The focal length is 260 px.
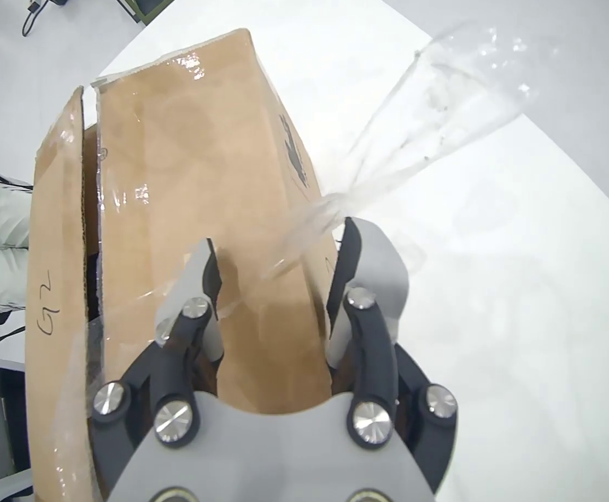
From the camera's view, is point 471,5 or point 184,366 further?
point 471,5

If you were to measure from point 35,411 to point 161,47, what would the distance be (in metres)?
0.570

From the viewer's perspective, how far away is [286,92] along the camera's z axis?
1.100ft

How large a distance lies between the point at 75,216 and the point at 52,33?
10.649 ft

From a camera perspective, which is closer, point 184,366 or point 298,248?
point 184,366

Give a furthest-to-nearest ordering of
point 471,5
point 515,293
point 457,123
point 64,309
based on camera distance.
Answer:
point 471,5 → point 457,123 → point 515,293 → point 64,309

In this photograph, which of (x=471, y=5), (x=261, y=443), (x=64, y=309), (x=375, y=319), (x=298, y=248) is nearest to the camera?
(x=261, y=443)

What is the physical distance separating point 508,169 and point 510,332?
15.1cm

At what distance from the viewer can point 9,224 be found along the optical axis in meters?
0.611

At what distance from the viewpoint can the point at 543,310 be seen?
228mm

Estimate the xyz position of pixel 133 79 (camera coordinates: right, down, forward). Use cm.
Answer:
(-11.9, -11.9, 16.4)

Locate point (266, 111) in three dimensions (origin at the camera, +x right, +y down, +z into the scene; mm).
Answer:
(-22, -78, 143)

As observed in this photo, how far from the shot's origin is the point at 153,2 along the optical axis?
125.5 cm

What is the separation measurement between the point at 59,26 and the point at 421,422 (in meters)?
3.404

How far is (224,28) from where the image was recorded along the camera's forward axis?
39.1 centimetres

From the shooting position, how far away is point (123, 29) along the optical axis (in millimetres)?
1531

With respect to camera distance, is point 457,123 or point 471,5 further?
point 471,5

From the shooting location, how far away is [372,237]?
0.325 ft

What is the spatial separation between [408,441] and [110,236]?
171 millimetres

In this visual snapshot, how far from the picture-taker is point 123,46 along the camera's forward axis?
4.882 ft

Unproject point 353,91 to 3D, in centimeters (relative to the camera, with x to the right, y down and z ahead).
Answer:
(5.6, -18.8, 30.6)

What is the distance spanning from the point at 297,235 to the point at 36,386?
19.9cm

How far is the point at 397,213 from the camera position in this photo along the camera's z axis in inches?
10.88
